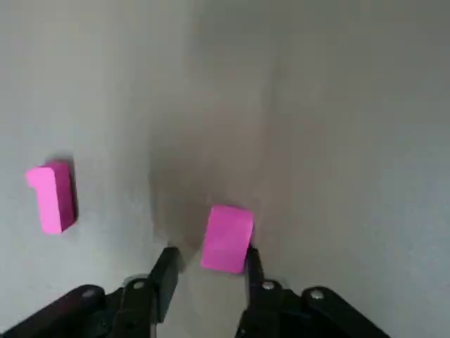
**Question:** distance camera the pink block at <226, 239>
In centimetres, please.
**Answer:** ~14.2 cm

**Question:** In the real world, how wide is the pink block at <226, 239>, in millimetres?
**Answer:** ~23 mm

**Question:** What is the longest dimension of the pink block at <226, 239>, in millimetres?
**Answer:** ~35 mm

